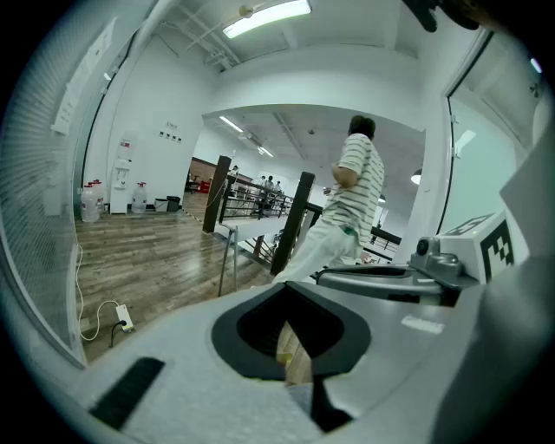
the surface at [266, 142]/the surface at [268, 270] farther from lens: The surface at [266, 142]
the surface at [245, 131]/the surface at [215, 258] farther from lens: The surface at [245, 131]
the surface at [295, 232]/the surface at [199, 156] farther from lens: The surface at [199, 156]
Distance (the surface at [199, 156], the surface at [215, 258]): 5.0m
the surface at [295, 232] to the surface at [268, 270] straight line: 0.7m
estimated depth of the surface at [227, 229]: 2.4m
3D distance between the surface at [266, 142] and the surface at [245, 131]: 1.4m
